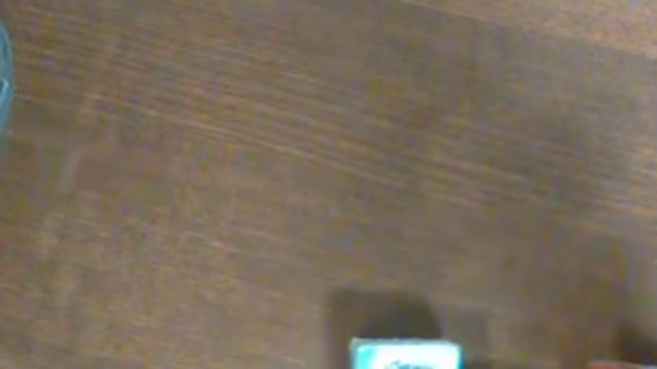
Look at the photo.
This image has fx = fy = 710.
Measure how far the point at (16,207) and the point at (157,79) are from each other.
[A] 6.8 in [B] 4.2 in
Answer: B
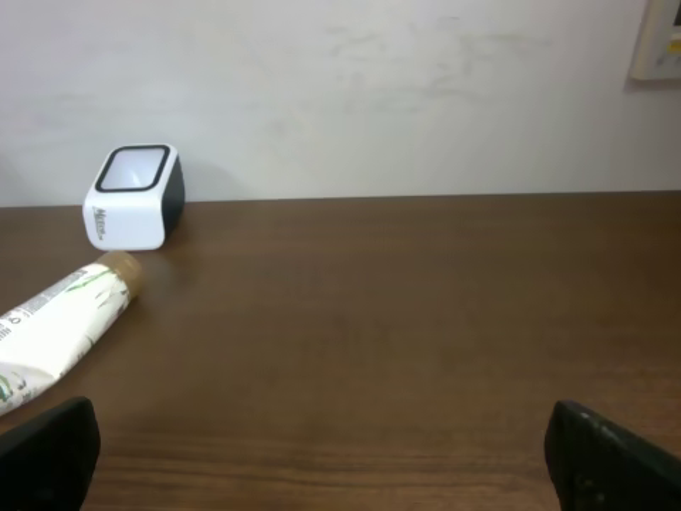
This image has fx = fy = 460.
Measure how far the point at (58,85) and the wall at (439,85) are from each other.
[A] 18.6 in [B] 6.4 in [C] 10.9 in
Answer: A
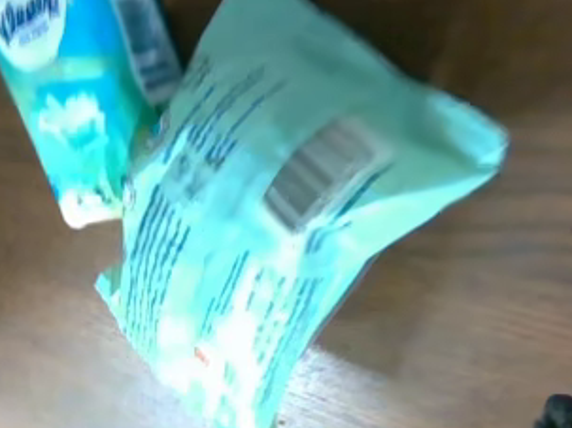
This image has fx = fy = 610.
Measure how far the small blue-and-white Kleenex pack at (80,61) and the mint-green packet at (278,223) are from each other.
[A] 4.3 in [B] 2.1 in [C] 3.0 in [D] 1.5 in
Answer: C
